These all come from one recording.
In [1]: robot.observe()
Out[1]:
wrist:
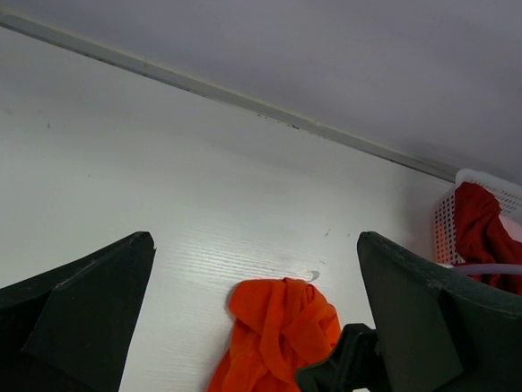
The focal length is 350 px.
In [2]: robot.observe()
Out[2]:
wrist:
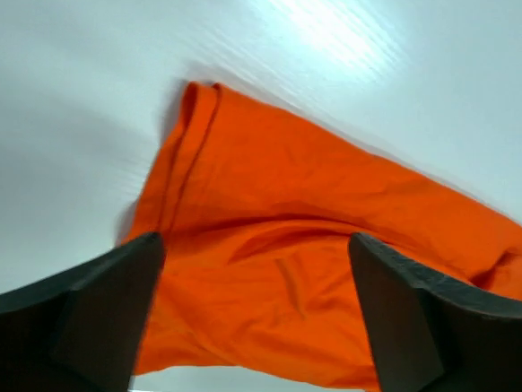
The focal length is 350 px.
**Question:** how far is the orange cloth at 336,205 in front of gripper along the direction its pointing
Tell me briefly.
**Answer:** Estimated 10.4 centimetres.

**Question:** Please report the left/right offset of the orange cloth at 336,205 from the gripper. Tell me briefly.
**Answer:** Roughly 6.6 centimetres right.

